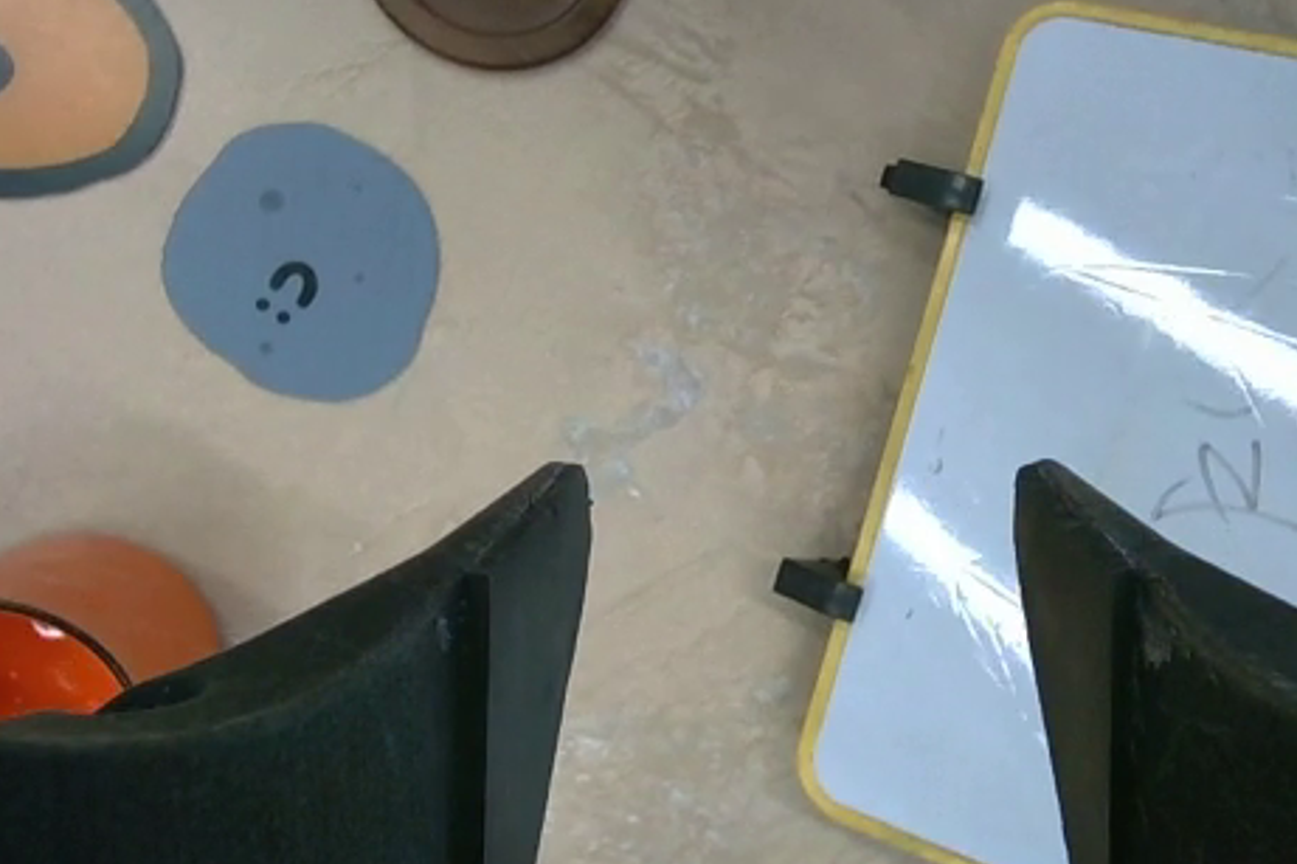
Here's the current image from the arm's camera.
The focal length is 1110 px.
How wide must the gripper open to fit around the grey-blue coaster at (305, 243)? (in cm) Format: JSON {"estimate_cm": 8.4}
